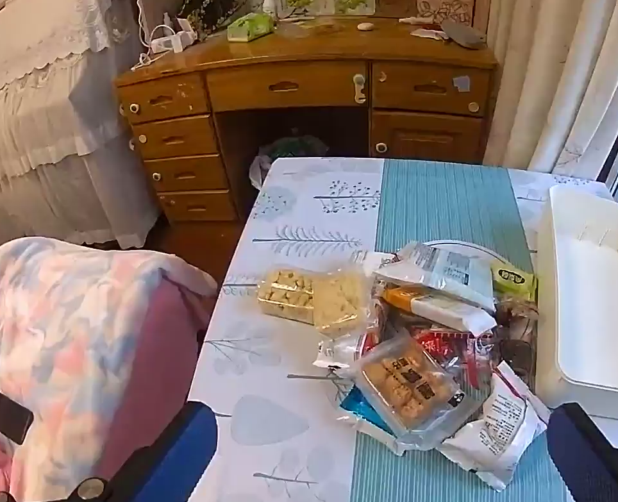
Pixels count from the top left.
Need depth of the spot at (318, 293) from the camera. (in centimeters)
43.7cm
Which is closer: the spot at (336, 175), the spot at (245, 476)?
the spot at (245, 476)
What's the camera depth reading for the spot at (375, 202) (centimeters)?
62.2cm
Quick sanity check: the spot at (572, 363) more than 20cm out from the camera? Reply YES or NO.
YES
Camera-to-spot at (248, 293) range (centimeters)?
52.6cm
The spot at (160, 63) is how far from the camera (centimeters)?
115.2cm
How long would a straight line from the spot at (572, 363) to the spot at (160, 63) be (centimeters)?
135.8cm
